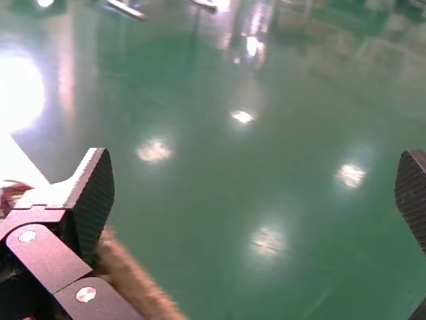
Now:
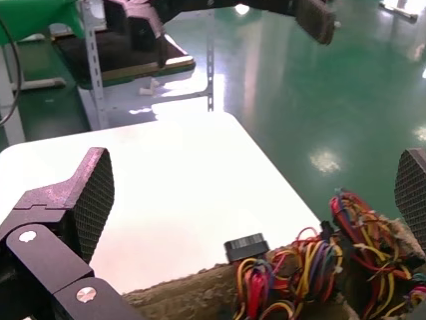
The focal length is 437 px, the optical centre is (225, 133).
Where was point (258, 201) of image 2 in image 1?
hidden
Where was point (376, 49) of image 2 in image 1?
[183, 39]
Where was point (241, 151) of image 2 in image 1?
out of view
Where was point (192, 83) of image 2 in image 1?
out of view
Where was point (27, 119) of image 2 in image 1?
out of view
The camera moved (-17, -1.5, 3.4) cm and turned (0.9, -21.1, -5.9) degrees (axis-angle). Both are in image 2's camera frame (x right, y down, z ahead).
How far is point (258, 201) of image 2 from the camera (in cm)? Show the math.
In image 1: hidden, so can't triangulate
Estimated depth ≈ 88.6 cm
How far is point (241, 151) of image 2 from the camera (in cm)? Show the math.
In image 1: out of view, so can't triangulate
Estimated depth ≈ 103.0 cm
